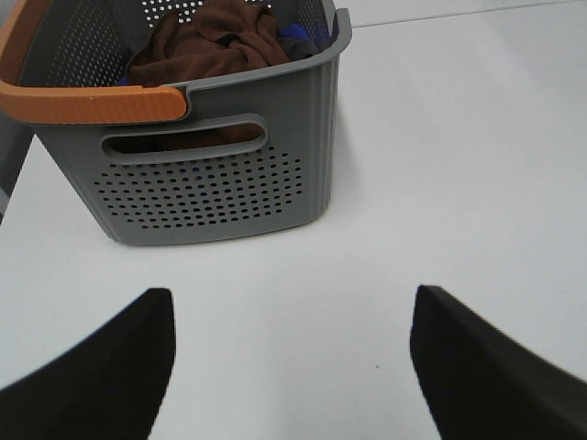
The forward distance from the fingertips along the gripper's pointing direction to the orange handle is 8.1 inches.
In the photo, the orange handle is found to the left of the gripper.
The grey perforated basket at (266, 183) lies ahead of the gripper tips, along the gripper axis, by 10.5 inches.
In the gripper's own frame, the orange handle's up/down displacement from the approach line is 1.0 inches up.
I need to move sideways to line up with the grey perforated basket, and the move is 0.7 inches left.
